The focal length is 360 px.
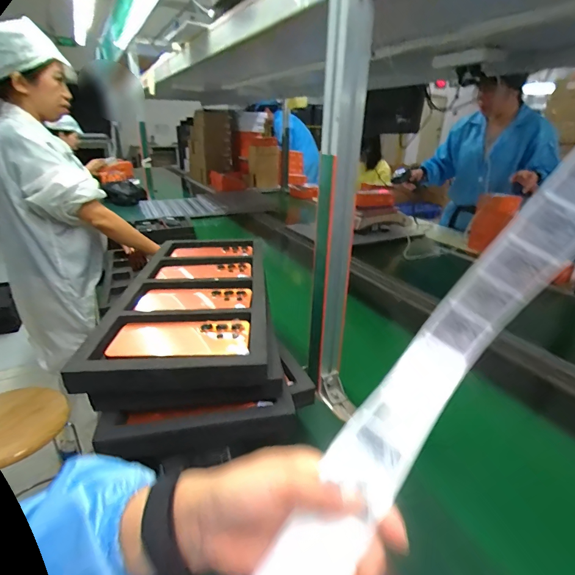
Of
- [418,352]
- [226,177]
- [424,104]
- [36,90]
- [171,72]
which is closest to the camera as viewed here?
[418,352]

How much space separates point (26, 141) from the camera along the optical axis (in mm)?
814

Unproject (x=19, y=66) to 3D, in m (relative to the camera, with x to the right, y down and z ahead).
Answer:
(-0.574, -0.473, 0.772)

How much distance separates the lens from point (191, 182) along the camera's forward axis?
2.738 metres

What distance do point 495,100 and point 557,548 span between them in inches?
59.35

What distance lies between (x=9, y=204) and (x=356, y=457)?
98.3 centimetres

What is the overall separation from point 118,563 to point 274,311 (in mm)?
1978

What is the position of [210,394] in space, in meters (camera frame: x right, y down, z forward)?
(-0.090, 0.125, 0.419)

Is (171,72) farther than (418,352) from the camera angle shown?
Yes

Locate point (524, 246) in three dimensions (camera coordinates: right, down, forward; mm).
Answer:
(178, -31, 272)

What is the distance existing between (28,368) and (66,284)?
943 mm

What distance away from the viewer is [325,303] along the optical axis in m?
0.605

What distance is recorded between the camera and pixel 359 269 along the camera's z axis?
4.258 ft

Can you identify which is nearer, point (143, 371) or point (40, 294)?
point (143, 371)

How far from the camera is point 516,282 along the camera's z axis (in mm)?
289

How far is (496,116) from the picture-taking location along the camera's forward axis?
1.499 meters

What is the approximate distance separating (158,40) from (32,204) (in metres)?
1.999

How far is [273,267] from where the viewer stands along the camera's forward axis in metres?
2.188

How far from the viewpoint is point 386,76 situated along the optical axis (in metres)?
1.157

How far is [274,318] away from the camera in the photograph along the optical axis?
2218 mm

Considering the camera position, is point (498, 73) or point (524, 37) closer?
point (524, 37)

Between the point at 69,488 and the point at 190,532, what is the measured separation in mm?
97

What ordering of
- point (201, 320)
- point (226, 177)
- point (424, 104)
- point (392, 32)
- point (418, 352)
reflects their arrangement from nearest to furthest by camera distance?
point (418, 352)
point (201, 320)
point (392, 32)
point (424, 104)
point (226, 177)
